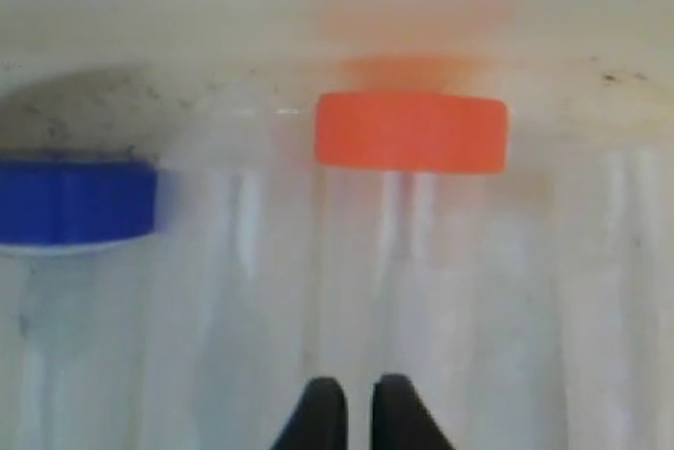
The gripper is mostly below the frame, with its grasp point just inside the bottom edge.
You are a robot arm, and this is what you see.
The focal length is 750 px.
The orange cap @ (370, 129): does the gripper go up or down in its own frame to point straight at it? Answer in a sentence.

To aim directly at the orange cap @ (370, 129), the end effector must shift, in its own frame, up.

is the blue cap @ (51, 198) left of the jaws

Yes.

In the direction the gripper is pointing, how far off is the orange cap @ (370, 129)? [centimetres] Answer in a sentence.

The approach depth from the fingertips to the orange cap @ (370, 129) is about 1.8 cm.

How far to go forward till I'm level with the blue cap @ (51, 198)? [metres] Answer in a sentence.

Along the tool axis, the blue cap @ (51, 198) sits beyond the tool tip by 0.010 m.

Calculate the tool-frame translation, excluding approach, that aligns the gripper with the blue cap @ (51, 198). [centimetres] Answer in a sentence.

The alignment correction needed for the blue cap @ (51, 198) in the gripper frame is 4.7 cm left and 3.6 cm up.

